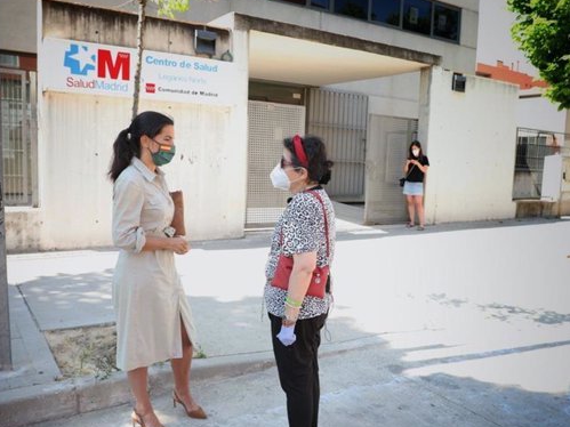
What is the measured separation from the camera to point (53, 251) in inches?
330

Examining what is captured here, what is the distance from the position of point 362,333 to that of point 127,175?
3.14 metres

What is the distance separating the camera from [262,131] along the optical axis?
1078 centimetres

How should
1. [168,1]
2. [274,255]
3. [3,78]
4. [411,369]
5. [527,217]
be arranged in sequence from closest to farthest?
[274,255] → [411,369] → [168,1] → [3,78] → [527,217]

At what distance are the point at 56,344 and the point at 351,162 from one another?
14472 mm

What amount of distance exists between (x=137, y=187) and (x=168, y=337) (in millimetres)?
952

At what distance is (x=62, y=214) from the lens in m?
8.47

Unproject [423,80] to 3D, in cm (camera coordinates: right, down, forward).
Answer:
(322, -310, 1271)

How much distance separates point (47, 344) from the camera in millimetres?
4492

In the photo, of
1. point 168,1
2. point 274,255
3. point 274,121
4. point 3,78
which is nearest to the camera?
point 274,255

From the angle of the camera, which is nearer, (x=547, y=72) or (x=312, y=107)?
(x=547, y=72)

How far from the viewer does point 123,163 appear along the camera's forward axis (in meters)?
3.32

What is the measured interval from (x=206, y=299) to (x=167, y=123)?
328cm

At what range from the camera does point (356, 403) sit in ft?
13.1

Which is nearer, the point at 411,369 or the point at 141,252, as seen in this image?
the point at 141,252

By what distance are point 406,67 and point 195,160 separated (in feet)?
19.5

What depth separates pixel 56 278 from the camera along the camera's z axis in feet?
22.3

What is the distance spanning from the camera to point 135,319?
3239 mm

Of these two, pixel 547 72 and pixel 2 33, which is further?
pixel 2 33

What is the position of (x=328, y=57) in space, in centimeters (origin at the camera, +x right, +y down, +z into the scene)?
(94, -336, 1183)

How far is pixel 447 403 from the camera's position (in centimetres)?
401

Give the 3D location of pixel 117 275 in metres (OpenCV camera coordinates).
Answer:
(-1.01, 0.38, 3.28)

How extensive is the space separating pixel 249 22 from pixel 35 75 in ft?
12.0
